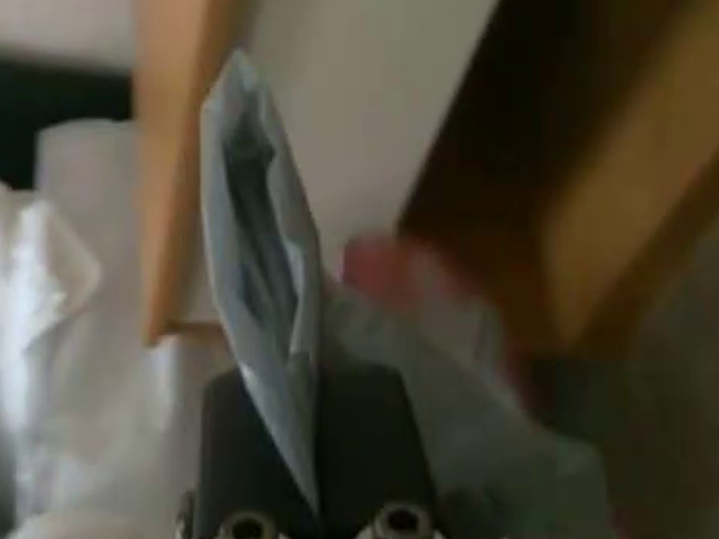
Question: From where this photo was taken, how far away is point (6, 82) in centimetres?
Answer: 76.2

Question: Guess how far point (166, 170) is from the lens. (in centimetres)
Answer: 46.8

Question: Check which of point (410, 54) and point (673, 329) is farther from the camera.
Answer: point (673, 329)

Question: How far into the scene is point (673, 25), counting from the camera in centimetres?
Answer: 61.8

Question: Range to point (359, 0) in centimetres?
Answer: 41.6

